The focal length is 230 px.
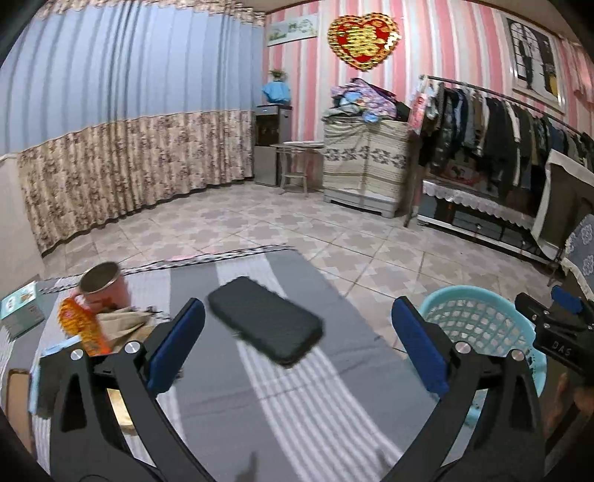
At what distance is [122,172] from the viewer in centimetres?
164.7

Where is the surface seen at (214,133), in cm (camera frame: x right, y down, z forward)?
(-96.4, -120.1, 237.2)

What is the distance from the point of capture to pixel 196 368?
20.5 cm

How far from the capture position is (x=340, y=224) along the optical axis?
180.2 cm

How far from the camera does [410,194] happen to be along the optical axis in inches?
77.92

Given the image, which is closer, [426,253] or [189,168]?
[426,253]

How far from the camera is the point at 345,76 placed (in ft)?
6.74

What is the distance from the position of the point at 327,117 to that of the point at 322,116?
56.9cm

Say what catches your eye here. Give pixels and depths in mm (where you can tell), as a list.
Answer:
- pink metal cup (106, 284)
- grey striped cloth (297, 400): 182 mm
- flat black rectangular case (266, 321): 263 mm
- orange crinkled snack wrapper (84, 330)

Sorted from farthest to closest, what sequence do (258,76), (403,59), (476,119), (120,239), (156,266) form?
(258,76) → (403,59) → (120,239) → (476,119) → (156,266)

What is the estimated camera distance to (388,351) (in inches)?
9.27

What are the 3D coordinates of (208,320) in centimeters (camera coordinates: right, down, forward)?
(-11.8, 11.2, 27.3)

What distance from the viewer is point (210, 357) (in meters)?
0.22

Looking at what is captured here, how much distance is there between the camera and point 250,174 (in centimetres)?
297.6

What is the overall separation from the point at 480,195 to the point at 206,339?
2.17 meters

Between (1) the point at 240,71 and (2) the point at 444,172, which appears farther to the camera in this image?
(1) the point at 240,71

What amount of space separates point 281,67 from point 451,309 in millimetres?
3166

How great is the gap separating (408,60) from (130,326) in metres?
2.69
